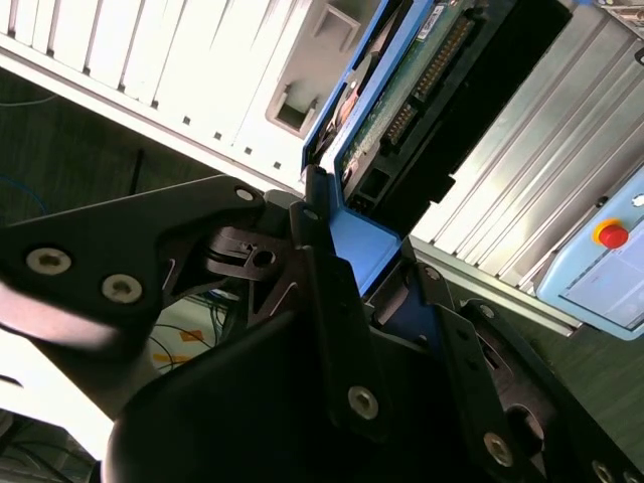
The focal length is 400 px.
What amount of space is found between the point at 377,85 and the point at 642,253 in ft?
1.81

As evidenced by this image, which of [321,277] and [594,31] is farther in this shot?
[594,31]

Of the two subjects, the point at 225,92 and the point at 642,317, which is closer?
the point at 225,92

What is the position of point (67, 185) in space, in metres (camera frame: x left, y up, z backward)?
(0.909, 0.193, -1.415)

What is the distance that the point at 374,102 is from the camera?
154mm

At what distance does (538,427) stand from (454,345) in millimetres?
32

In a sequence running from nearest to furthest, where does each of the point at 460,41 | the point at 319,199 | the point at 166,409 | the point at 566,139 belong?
the point at 166,409, the point at 460,41, the point at 319,199, the point at 566,139

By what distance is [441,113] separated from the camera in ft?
0.39

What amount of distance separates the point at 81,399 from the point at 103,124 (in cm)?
146.8

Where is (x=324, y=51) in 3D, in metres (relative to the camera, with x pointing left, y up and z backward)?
(-0.003, 0.202, -0.426)

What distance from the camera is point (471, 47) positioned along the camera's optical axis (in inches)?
4.38

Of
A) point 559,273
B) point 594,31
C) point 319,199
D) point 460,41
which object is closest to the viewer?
point 460,41

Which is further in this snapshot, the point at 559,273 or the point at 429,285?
the point at 559,273

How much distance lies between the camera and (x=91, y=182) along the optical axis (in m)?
1.41

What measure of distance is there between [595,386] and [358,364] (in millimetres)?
2333

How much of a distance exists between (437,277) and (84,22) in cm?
48.2

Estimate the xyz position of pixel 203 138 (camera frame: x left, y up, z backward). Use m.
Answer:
(0.144, 0.124, -0.487)

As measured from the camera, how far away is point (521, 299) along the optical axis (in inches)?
23.76

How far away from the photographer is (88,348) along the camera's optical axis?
0.07 metres

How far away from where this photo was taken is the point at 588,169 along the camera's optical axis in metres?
0.50

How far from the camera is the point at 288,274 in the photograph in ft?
0.34

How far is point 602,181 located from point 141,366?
1.958 ft

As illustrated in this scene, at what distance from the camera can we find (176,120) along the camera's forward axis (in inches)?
18.74
